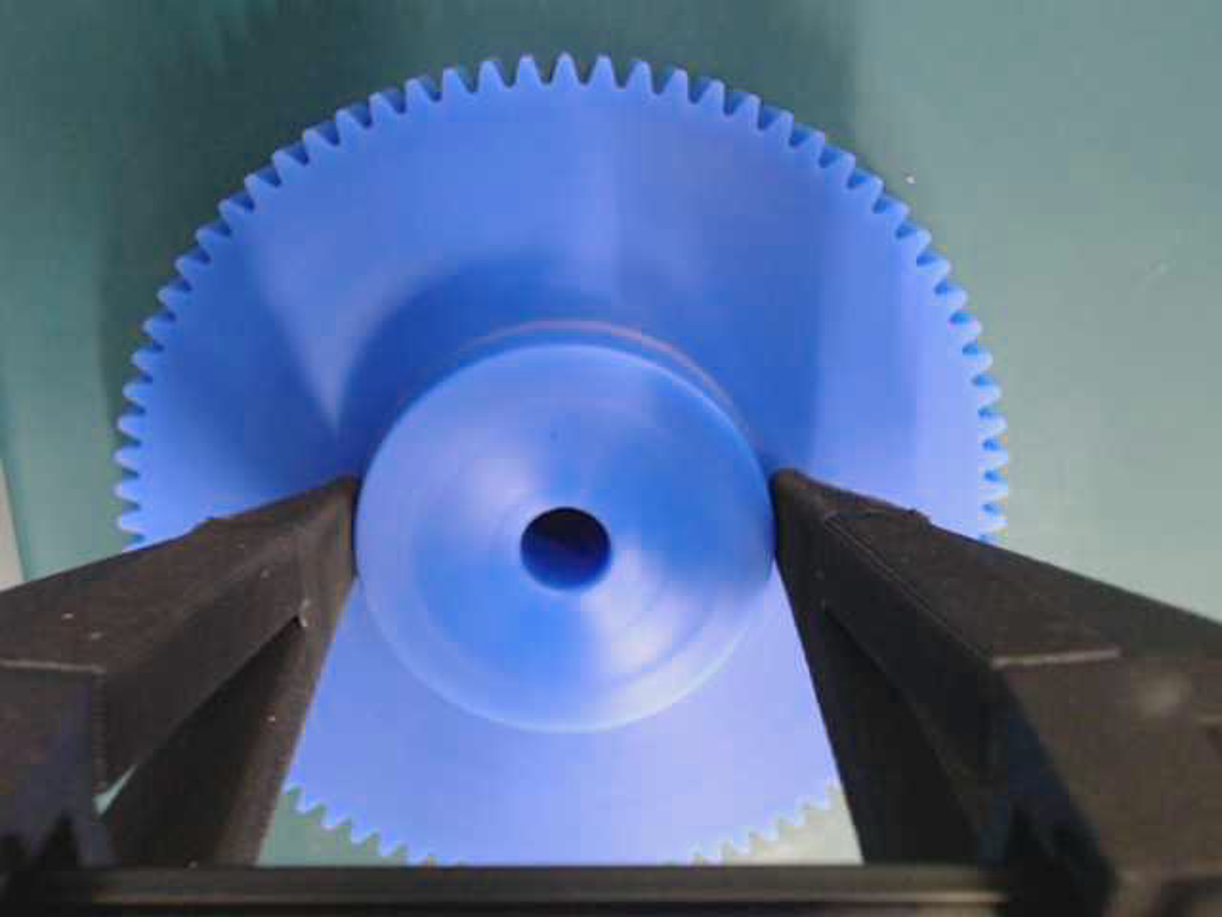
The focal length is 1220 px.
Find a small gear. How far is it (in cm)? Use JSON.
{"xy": [564, 556], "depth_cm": 17.4}
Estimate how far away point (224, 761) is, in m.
0.130
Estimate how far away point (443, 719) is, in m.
0.190
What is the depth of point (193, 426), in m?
0.172
